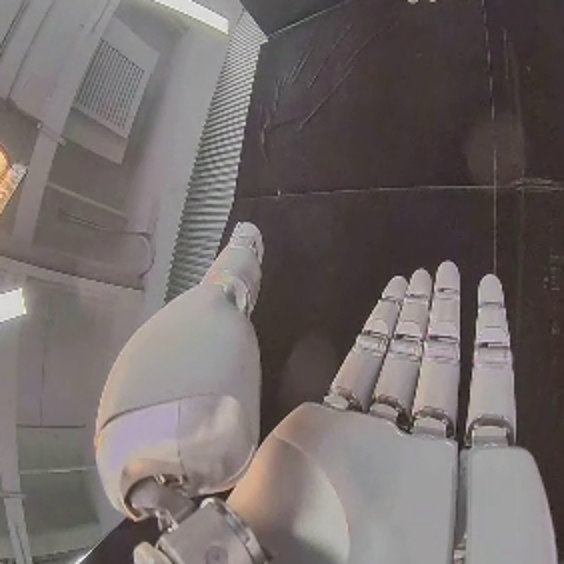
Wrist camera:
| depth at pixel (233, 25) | 5.2 feet |
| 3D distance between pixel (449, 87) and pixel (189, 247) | 4.5 feet |
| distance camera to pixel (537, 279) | 1.6 feet |
